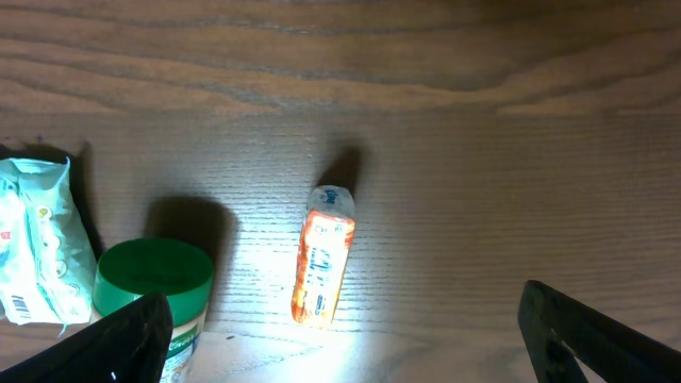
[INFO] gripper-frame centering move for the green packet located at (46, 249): 7 in to the left; 2 in down
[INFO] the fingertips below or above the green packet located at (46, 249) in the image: below
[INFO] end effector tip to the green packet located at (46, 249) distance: 9 in
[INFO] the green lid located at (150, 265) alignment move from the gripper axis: 5 in to the left; 2 in down
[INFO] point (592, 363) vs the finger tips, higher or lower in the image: lower
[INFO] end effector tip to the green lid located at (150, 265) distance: 6 in
